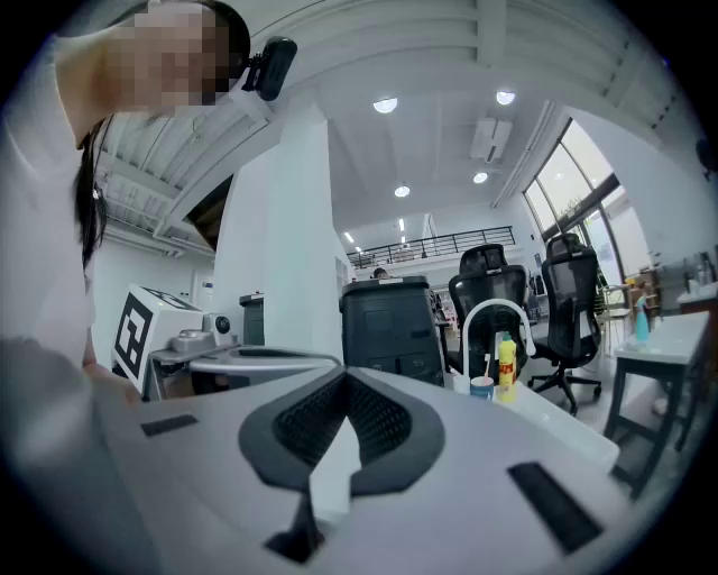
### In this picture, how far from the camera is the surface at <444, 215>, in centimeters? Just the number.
489.5

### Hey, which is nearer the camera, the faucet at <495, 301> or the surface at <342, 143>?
faucet at <495, 301>

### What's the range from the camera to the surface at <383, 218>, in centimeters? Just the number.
553.0

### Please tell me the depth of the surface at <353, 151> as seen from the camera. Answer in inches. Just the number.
142.6

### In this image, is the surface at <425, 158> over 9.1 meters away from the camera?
no

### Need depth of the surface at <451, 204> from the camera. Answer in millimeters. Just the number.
4927

